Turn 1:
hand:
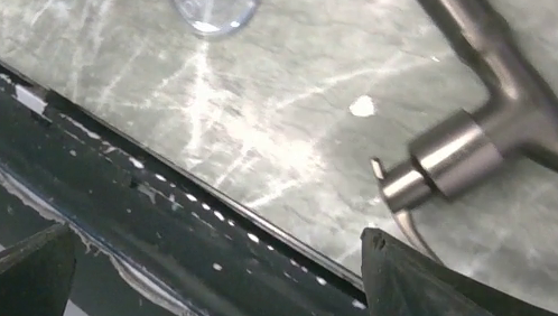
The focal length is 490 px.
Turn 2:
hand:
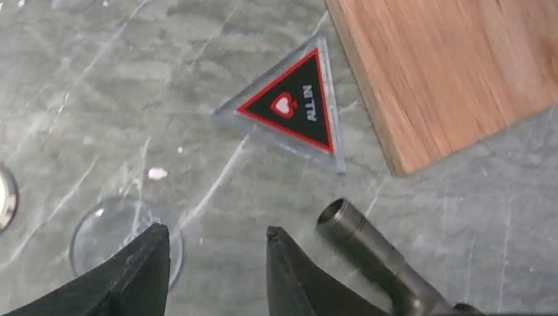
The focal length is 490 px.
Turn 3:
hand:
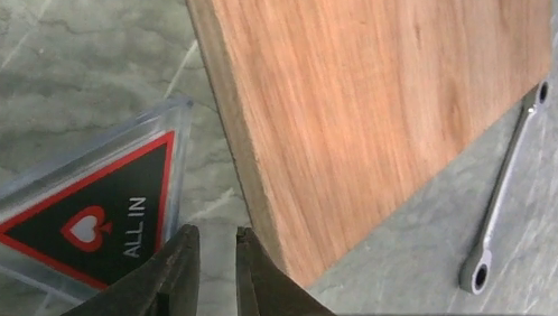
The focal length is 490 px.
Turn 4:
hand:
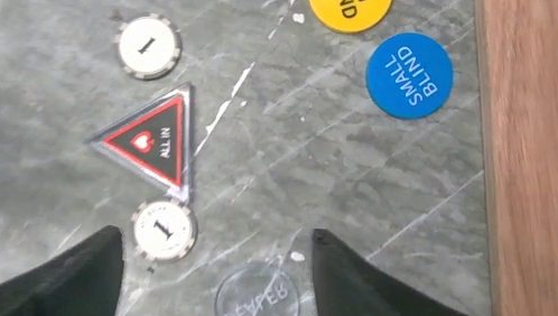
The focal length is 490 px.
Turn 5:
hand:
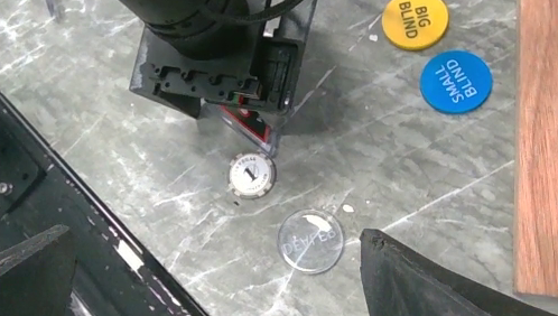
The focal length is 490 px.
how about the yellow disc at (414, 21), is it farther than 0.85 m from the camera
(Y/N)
N.
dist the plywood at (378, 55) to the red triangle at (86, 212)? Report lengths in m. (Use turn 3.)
Roughly 0.116 m.
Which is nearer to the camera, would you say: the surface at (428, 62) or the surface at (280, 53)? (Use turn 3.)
The surface at (280, 53).
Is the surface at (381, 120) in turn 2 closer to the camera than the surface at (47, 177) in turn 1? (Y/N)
Y.
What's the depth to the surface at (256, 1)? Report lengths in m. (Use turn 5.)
Roughly 0.313 m.
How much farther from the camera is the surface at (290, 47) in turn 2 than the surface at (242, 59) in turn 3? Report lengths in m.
0.111 m.
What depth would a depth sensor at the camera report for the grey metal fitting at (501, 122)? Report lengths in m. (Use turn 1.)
Roughly 0.182 m.
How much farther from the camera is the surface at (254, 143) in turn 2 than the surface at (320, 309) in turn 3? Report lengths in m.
0.156 m.
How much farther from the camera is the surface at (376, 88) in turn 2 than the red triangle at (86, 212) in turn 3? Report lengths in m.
0.124 m.
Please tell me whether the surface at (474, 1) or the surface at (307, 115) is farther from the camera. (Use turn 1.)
The surface at (307, 115).
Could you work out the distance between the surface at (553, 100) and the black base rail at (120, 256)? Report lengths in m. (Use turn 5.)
Roughly 0.350 m.
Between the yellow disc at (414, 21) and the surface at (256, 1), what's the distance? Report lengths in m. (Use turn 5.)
Roughly 0.150 m.
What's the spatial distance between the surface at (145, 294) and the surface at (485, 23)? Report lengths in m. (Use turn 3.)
Roughly 0.208 m.
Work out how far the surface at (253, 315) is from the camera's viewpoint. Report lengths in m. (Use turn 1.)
Roughly 0.260 m.
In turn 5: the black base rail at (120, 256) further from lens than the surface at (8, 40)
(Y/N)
N.
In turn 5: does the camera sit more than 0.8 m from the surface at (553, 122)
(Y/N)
N.
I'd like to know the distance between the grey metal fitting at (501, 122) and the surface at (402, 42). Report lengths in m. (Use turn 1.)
Roughly 0.054 m.
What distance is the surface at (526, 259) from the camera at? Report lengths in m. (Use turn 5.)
Roughly 0.332 m.
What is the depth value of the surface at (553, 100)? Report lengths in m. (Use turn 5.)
Roughly 0.357 m.
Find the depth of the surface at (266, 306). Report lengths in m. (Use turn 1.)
Roughly 0.256 m.
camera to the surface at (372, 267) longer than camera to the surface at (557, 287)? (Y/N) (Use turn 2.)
N.
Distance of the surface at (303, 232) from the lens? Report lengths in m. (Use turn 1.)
Roughly 0.243 m.
